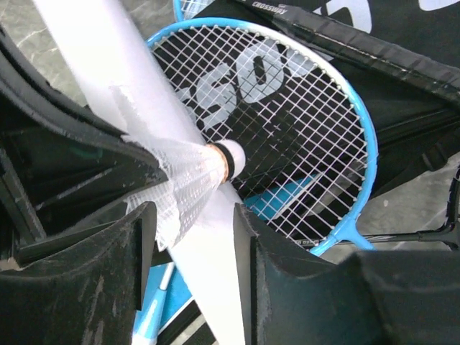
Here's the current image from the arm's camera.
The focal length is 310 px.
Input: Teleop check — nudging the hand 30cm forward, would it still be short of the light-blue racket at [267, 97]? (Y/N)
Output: N.
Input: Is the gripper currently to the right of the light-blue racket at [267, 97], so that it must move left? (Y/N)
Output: N.
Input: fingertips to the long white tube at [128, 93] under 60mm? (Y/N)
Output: N.
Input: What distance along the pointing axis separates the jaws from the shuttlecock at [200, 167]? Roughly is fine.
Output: About 3cm.
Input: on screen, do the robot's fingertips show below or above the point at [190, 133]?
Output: Below.
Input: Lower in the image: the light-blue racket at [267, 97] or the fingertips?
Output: The fingertips.
